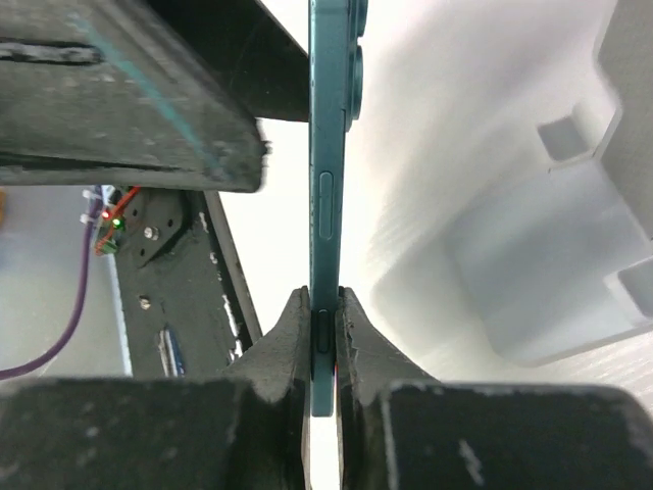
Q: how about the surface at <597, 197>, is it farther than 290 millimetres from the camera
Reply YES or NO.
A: NO
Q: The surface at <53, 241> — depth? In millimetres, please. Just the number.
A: 485
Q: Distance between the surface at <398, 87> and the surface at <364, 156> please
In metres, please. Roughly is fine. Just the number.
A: 0.04
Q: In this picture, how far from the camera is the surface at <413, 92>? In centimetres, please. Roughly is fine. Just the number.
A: 23
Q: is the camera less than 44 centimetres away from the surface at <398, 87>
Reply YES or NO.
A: YES
